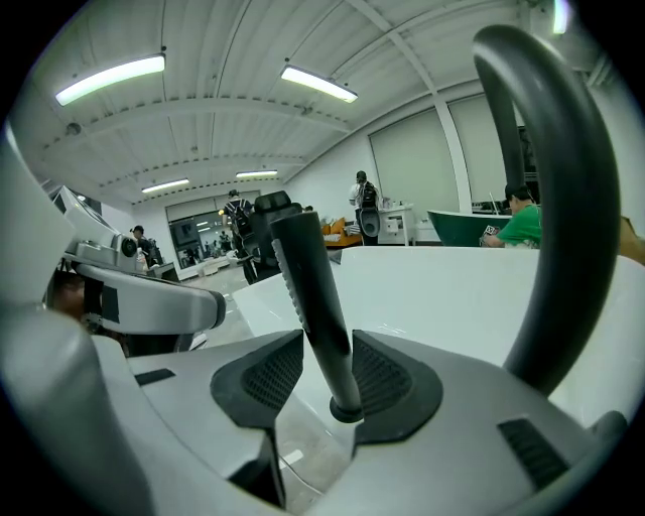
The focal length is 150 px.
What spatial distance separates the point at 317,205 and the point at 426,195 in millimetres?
3204

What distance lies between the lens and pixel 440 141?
1920 mm

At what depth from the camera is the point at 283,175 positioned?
5068 millimetres

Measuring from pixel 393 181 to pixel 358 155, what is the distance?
1.11 metres

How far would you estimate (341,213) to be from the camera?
13.706 ft

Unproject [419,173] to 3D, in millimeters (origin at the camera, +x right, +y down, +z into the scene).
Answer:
(1828, -1598, 2450)

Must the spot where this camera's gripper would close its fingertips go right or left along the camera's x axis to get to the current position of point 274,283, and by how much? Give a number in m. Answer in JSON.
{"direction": "left", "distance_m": 0.204}

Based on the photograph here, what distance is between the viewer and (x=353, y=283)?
2.387 ft

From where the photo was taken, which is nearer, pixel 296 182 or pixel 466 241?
pixel 466 241

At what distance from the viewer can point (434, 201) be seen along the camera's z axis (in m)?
2.41

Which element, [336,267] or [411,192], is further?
[411,192]

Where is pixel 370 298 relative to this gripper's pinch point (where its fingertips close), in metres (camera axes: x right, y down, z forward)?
(0.202, 0.129, 0.522)

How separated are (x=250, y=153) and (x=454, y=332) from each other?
4769 millimetres

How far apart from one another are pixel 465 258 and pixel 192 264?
658.3 cm

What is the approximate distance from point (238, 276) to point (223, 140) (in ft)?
10.38

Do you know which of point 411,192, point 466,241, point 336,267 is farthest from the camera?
point 411,192

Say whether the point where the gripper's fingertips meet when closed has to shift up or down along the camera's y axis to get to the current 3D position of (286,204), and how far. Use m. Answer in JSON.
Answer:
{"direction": "up", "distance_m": 0.566}

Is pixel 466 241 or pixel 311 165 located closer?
pixel 466 241

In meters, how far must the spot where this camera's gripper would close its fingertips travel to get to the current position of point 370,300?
0.57

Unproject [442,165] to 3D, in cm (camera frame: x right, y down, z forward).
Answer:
(210.3, -162.2, 207.2)

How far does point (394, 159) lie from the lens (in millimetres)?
2708

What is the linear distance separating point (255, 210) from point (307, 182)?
13.076 ft

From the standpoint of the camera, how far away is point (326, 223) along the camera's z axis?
14.969 feet

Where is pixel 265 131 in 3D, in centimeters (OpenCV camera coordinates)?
(-125.9, -265.5, 257.2)

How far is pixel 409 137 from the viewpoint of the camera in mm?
2303

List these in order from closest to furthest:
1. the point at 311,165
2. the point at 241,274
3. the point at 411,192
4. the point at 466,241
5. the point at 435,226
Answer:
the point at 466,241 → the point at 435,226 → the point at 411,192 → the point at 241,274 → the point at 311,165

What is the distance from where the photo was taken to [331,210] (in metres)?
4.42
